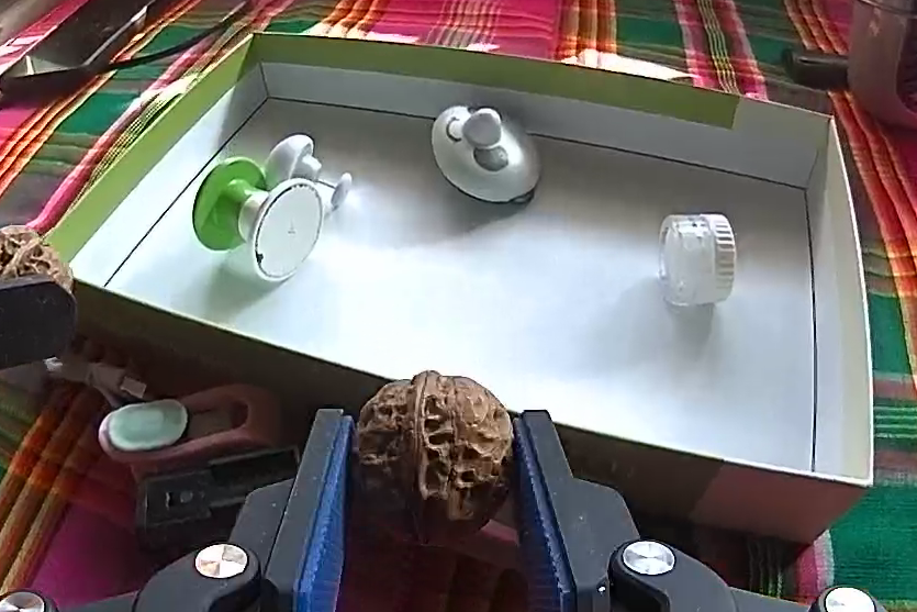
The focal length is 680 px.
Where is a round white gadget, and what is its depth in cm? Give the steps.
Location: (694, 241)
Opposite edges: (697, 214), (697, 306)
Apparent size = 306 − 214 = 92 px
Actual size ≈ 2.7 cm
Depth = focal length × actual size / apparent size = 680 × 2.7 / 92 = 20.0 cm
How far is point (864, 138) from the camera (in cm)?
26.1
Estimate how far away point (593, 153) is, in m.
0.254
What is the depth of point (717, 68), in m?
0.304
